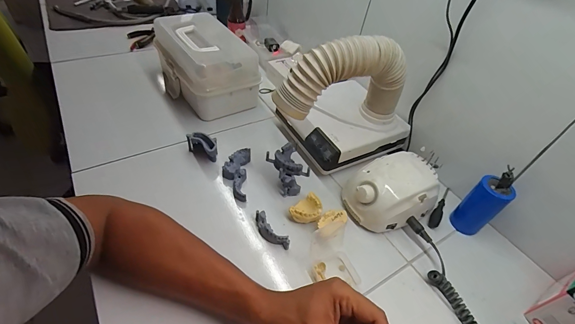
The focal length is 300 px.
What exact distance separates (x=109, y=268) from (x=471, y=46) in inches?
23.76

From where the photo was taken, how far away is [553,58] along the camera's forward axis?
44.4cm

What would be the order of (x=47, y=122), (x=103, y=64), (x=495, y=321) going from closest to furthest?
(x=495, y=321) → (x=103, y=64) → (x=47, y=122)

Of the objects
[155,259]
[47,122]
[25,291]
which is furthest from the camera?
[47,122]

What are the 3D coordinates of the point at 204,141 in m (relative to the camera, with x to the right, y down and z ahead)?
(-0.150, -0.036, 0.533)

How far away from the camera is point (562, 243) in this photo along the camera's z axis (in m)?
0.493

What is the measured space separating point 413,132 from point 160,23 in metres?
0.576

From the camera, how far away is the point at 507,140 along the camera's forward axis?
0.529m

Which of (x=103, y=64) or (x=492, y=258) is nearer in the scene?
(x=492, y=258)

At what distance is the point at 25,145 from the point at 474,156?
176.1 centimetres

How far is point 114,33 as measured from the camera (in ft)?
2.604

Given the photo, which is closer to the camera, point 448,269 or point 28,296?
point 28,296

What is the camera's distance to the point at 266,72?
0.768 m

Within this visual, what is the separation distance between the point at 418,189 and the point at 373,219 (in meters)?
0.083

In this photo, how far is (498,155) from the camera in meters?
0.544

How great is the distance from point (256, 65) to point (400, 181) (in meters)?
0.362

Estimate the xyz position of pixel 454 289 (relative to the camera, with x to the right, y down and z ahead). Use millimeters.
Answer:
(236, 179, 416)

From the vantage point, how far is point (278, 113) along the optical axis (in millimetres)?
633

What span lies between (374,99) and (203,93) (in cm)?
32.2

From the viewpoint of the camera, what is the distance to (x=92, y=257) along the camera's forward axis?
13.49 inches

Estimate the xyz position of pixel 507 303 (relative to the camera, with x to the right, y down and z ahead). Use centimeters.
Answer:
(32.9, 21.2, 44.1)

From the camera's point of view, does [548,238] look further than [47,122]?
No
